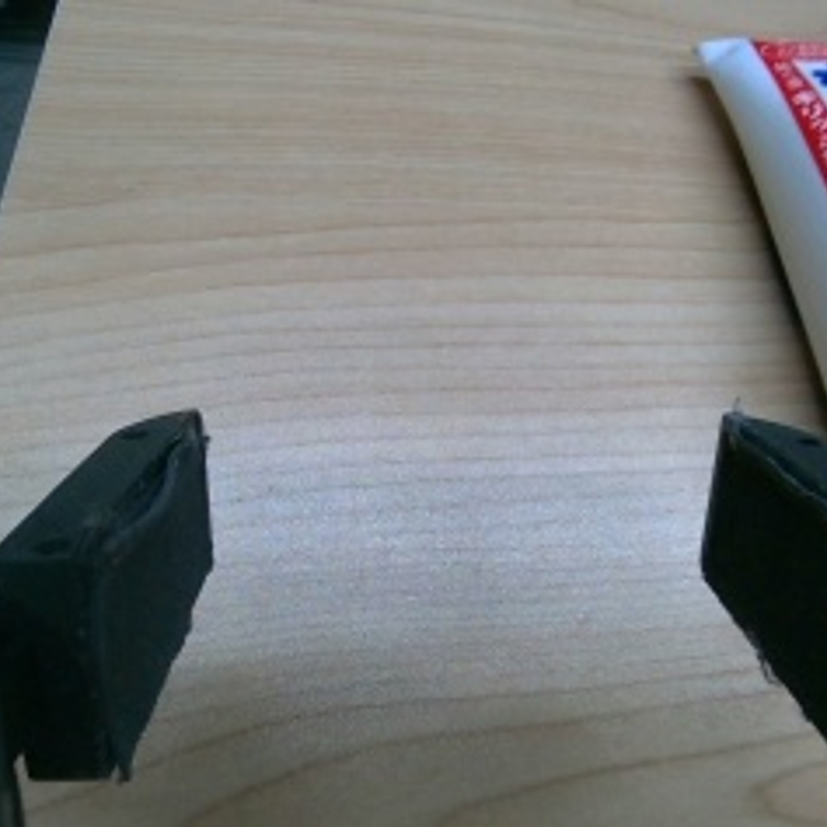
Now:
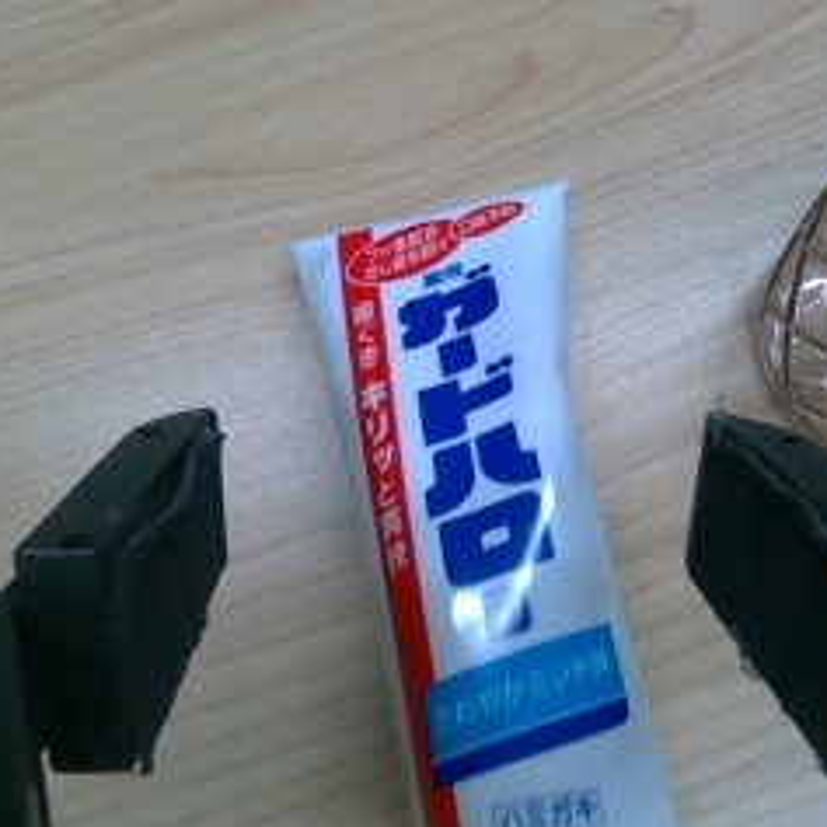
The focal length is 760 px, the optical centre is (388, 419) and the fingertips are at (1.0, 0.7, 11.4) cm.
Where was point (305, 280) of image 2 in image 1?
[711, 62]
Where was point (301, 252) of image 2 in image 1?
[708, 47]
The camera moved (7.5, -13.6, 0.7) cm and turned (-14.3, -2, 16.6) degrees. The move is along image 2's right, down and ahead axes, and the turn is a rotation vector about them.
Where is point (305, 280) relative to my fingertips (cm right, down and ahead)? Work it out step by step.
Same point in image 1: (711, 62)
Lens distortion: small
With the camera's turn undone = (711, 62) rotated by (14.3, 2, -16.6) degrees = (637, -319)
Shift in y = -319 - 280 = -599 px
Pixels from centre = -319 - 419 = -738 px
Depth = (focal length × move down - pixels from centre × move ahead) / shift = (760 × (-13.6) - (-738) × 0.7) / (-599) = (-10336 - (-516.6)) / (-599) = -9819.4 / (-599) = 16.4 cm
Right of the camera = (x - centre x) × depth / focal length = (305 - 388) × 16.4 / 760 = -1.8 cm
Down from the camera = (y - centre y) × depth / focal length = (280 - 419) × 16.4 / 760 = -3.0 cm
Offset = (right, down, depth) - fingertips = (-1.8, -3.0, 16.4) - (1.0, 0.7, 11.4) = (-2.8, -3.7, 5.0) cm
Between the fingers? no
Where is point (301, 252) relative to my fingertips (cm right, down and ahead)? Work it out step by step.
Same point in image 1: (708, 47)
Lens distortion: small
With the camera's turn undone = (708, 47) rotated by (14.3, 2, -16.6) degrees = (629, -339)
Shift in y = -339 - 252 = -591 px
Pixels from centre = -339 - 419 = -758 px
Depth = (focal length × move down - pixels from centre × move ahead) / shift = (760 × (-13.6) - (-758) × 0.7) / (-591) = (-10336 - (-530.6)) / (-591) = -9805.4 / (-591) = 16.6 cm
Right of the camera = (x - centre x) × depth / focal length = (301 - 388) × 16.6 / 760 = -1.9 cm
Down from the camera = (y - centre y) × depth / focal length = (252 - 419) × 16.6 / 760 = -3.6 cm
Offset = (right, down, depth) - fingertips = (-1.9, -3.6, 16.6) - (1.0, 0.7, 11.4) = (-2.9, -4.3, 5.2) cm
Between the fingers? no
